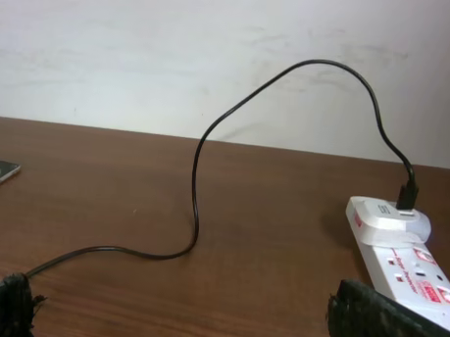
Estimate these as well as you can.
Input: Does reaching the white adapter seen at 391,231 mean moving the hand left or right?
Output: right
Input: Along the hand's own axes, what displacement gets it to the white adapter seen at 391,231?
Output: right 0.210 m, then down 0.115 m, then forward 0.200 m
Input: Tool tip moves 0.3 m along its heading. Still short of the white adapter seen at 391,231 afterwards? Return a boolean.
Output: false
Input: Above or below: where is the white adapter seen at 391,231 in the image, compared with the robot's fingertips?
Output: above
